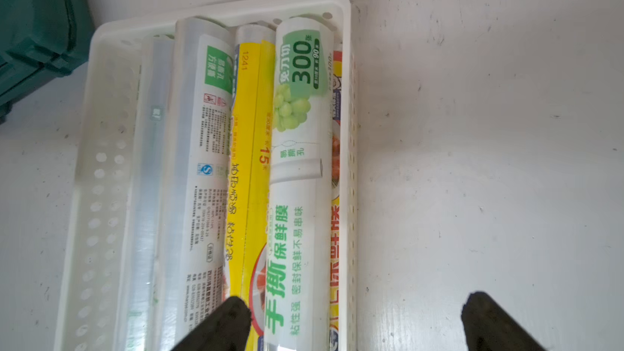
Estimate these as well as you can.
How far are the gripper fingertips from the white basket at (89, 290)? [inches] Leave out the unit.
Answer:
11.1
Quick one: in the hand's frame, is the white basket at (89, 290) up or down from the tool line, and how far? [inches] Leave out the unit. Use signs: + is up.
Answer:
-4.3
